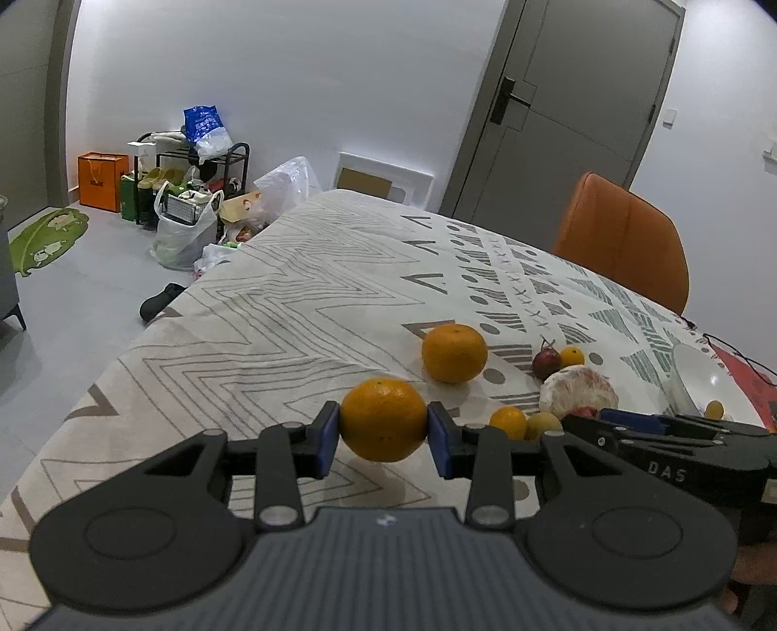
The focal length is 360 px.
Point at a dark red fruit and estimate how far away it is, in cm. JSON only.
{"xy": [546, 362], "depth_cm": 26.7}
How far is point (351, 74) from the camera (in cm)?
138.5
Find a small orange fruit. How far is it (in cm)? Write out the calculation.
Pixel: (454, 353)
Edge pixels: (421, 353), (487, 353)
Apparent span = 487 - 421 = 66 px
Physical span: about 4.5 cm
Distance from the camera = focal length * physical span / apparent span = 360 * 4.5 / 66 = 24.5 cm
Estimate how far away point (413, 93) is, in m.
1.415
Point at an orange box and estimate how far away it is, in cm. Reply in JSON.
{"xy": [101, 172], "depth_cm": 155.4}
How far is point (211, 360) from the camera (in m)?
0.200
